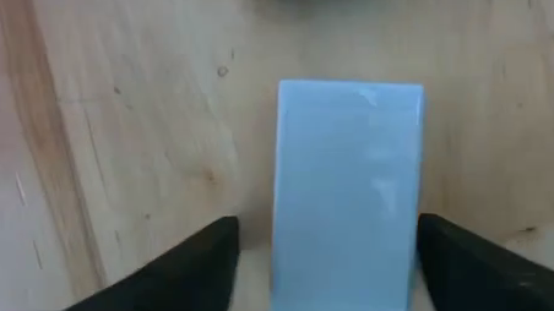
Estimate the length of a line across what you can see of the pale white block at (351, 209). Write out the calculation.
Physical span ≈ 3.1 cm
Endpoints: (273, 206), (417, 212)
Apparent span = √((417 − 273)² + (212 − 206)²) = 144 px
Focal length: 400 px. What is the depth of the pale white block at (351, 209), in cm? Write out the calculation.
Distance = focal length × physical span ÷ apparent span = 400 × 3.1 ÷ 144 = 8.6 cm
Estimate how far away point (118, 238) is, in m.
0.101
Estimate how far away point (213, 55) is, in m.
0.098
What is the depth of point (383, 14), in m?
0.098
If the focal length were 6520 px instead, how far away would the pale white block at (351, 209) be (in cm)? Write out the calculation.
Distance = focal length × physical span ÷ apparent span = 6520 × 3.1 ÷ 144 = 140.4 cm
